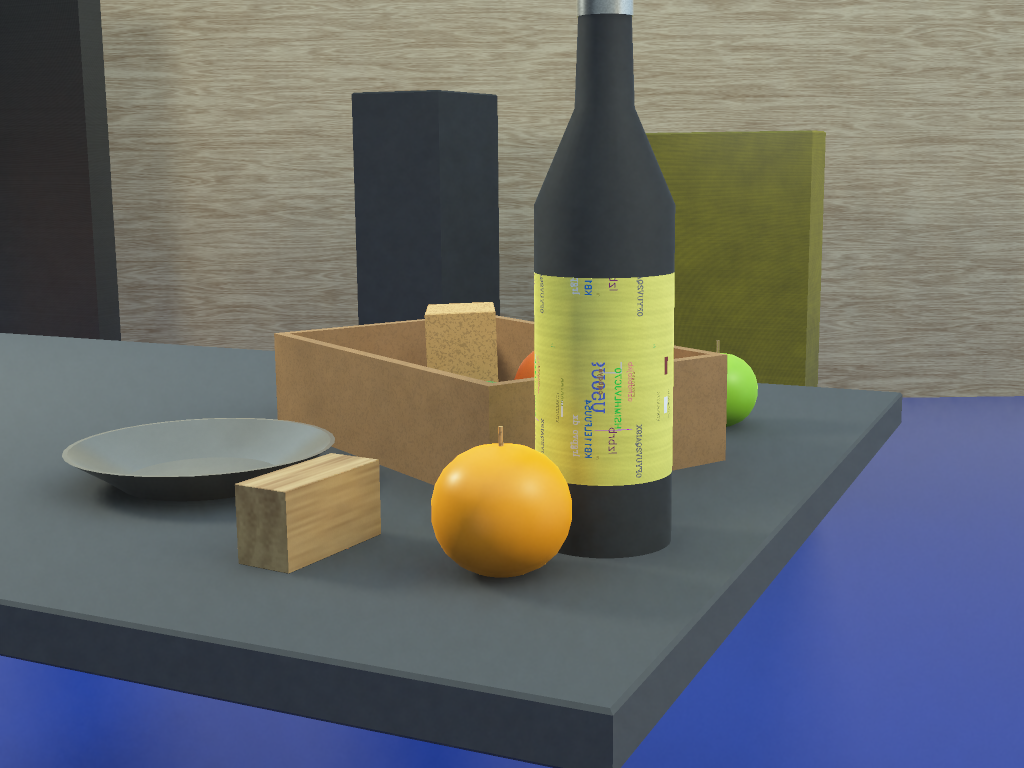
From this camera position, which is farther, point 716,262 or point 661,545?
point 716,262

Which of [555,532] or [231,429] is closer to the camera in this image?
[555,532]

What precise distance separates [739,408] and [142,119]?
365.1 cm

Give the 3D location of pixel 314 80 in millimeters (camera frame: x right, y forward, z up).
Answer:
(-642, 4258, 987)

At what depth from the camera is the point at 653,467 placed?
0.701 m

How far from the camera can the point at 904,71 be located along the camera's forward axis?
169.10 inches

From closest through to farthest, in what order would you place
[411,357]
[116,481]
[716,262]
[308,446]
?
1. [116,481]
2. [308,446]
3. [411,357]
4. [716,262]

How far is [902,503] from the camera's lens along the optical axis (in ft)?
10.360

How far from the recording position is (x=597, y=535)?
699mm

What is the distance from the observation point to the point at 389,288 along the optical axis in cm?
326.2

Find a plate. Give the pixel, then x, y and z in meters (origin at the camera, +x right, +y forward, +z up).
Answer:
(195, 455), at (-0.223, 0.924, -0.050)

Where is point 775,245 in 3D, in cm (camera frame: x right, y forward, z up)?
(60.9, 302.9, 32.0)

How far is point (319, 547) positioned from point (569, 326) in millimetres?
178

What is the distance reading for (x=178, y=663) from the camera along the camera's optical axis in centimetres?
60.1

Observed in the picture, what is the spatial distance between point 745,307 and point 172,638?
2598mm

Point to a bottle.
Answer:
(606,305)

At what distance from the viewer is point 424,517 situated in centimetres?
78.2

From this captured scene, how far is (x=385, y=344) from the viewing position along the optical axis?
3.554 ft

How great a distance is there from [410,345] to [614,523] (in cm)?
43.7
